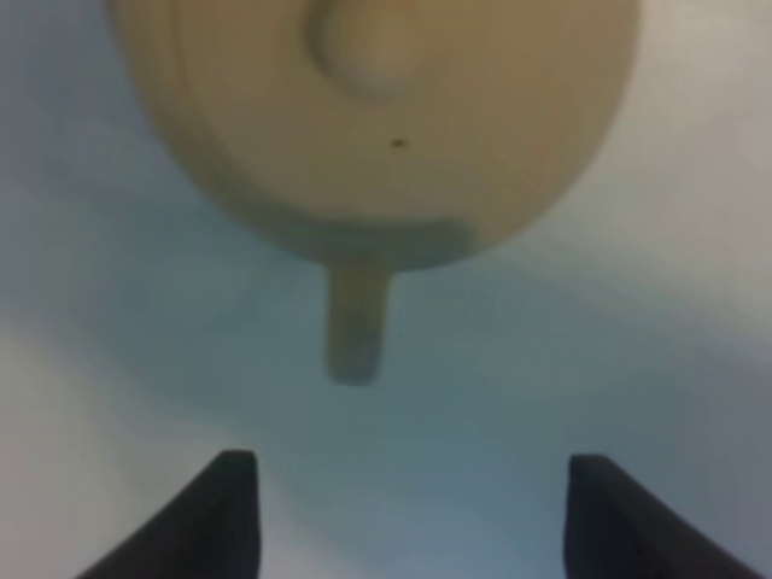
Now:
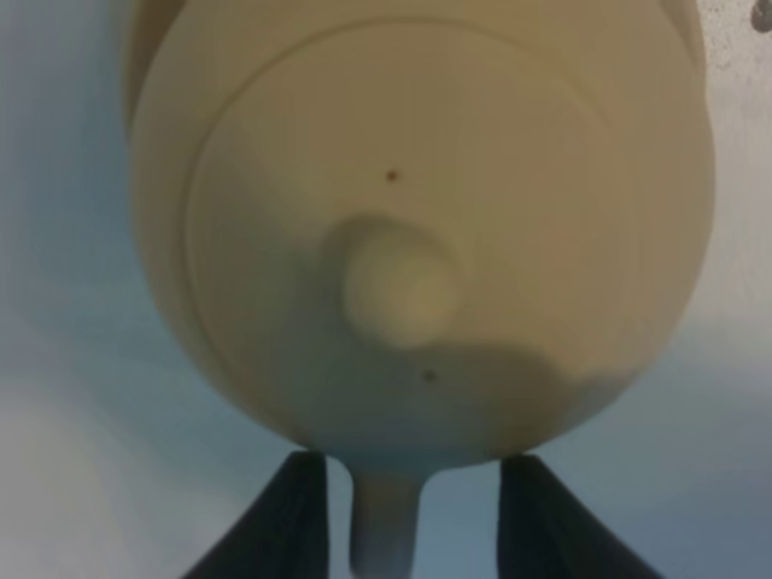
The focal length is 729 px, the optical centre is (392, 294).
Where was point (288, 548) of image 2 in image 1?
on the gripper
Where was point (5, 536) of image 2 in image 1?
out of view
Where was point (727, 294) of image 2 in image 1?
[651, 151]
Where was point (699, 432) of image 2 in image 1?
[622, 293]
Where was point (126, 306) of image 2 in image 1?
[78, 142]
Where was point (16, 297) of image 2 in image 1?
out of view
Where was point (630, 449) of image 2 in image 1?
[559, 309]
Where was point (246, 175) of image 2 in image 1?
out of view
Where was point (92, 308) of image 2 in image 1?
[44, 142]
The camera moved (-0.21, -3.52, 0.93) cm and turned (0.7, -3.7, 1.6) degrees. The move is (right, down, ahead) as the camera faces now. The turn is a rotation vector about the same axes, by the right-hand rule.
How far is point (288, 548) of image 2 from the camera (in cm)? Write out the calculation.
Match in image 1: it moves with the camera, so can't triangulate
Estimated depth ≈ 9.1 cm
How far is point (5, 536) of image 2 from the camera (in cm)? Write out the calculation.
Match in image 1: out of view, so can't triangulate
Estimated depth ≈ 21.1 cm
